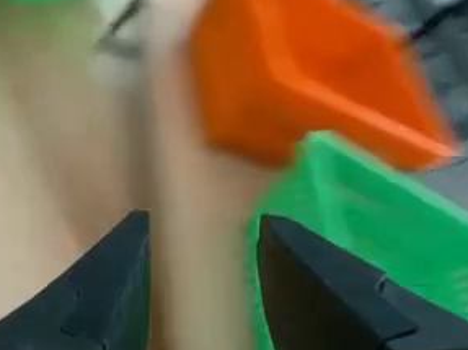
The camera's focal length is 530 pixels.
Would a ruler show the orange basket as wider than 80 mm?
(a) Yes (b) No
a
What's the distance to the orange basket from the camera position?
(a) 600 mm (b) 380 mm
b
